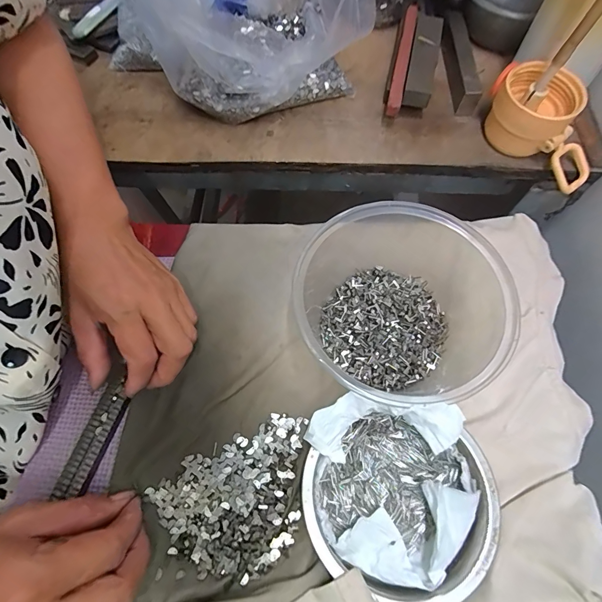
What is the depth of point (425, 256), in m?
0.225
